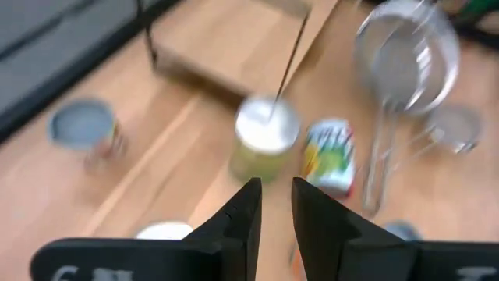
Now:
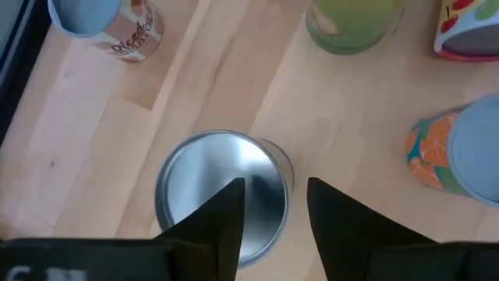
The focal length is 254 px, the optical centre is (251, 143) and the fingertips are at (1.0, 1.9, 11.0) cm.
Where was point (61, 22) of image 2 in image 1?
[54, 132]
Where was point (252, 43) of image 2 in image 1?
[190, 173]
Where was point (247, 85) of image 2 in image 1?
[182, 200]
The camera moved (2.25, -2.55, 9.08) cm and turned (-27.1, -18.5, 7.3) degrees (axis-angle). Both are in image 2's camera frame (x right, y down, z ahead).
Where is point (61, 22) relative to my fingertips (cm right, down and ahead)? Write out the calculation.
Same point in image 1: (54, 132)
Lens distortion: small
With the camera's turn undone = (54, 132) rotated by (27.1, 18.5, -7.3) degrees = (142, 33)
Disparity in x = 142 - 61 = 81 px
Pixels from centre = 142 - 251 = -109 px
Depth = (focal length * move right - pixels from centre * move ahead) / disparity = (254 * 2.25 - (-109) * 9.08) / 81 = (571.5 - (-989.72)) / 81 = 1561.22 / 81 = 19.3 cm
Right of the camera ~ -14.7 cm
Down from the camera ~ -9.3 cm
Offset = (right, down, depth) - fingertips = (-14.7, -9.3, 19.3) - (1.0, 1.9, 11.0) = (-15.7, -11.2, 8.3) cm
Between the fingers? no
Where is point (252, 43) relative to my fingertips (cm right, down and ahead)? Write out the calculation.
Same point in image 1: (190, 173)
Lens distortion: small
With the camera's turn undone = (190, 173) rotated by (27.1, 18.5, -7.3) degrees = (270, 51)
Disparity in x = 270 - 252 = 18 px
Pixels from centre = 270 - 251 = 19 px
Depth = (focal length * move right - pixels from centre * move ahead) / disparity = (254 * 2.25 - 19 * 9.08) / 18 = (571.5 - 172.52) / 18 = 398.98 / 18 = 22.2 cm
Right of the camera = (x - centre x) * depth / focal length = (252 - 251) * 22.2 / 254 = 0.1 cm
Down from the camera = (y - centre y) * depth / focal length = (43 - 143) * 22.2 / 254 = -8.7 cm
Offset = (right, down, depth) - fingertips = (0.1, -8.7, 22.2) - (1.0, 1.9, 11.0) = (-0.9, -10.6, 11.2) cm
Between the fingers? no
